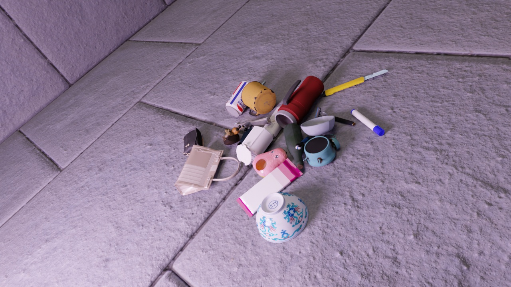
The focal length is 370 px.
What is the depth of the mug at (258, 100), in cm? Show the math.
Edges: (245, 85), (271, 110)
Actual span across the view: about 13.3 cm
Span in the image = sqrt((271 - 245)^2 + (110 - 85)^2) = 36 px
Depth = focal length * actual span / span in the image = 370 * 13.3 / 36 = 136.7 cm
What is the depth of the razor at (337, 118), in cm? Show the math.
Edges: (315, 114), (355, 123)
Actual span across the view: about 12.9 cm
Span in the image = sqrt((355 - 315)^2 + (123 - 114)^2) = 41 px
Depth = focal length * actual span / span in the image = 370 * 12.9 / 41 = 116.4 cm
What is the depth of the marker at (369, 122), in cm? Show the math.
Edges: (351, 110), (383, 134)
Actual span across the view: about 11.9 cm
Span in the image = sqrt((383 - 351)^2 + (134 - 110)^2) = 40 px
Depth = focal length * actual span / span in the image = 370 * 11.9 / 40 = 110.1 cm
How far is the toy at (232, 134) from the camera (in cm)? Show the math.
Edges: (224, 143), (244, 127)
Actual span across the view: about 9.1 cm
Span in the image = sqrt((244 - 224)^2 + (143 - 127)^2) = 26 px
Depth = focal length * actual span / span in the image = 370 * 9.1 / 26 = 129.5 cm
